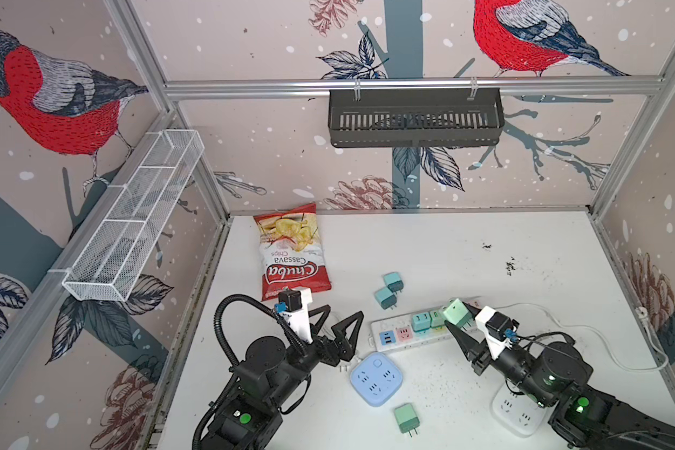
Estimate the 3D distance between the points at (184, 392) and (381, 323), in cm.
47.1
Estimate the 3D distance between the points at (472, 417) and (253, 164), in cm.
89.1
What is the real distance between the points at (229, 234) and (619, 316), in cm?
110.4
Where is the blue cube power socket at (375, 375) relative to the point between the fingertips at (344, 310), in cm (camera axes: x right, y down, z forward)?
5.4, 16.8, 13.1
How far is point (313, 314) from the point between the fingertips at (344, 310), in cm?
5.9
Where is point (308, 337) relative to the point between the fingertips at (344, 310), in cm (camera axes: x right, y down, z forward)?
-5.0, 3.0, -8.8
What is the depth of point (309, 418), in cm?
84.8
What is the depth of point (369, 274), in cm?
107.5
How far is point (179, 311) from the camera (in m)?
1.07
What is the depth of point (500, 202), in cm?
126.5
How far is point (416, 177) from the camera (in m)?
1.20
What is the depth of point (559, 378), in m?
0.54
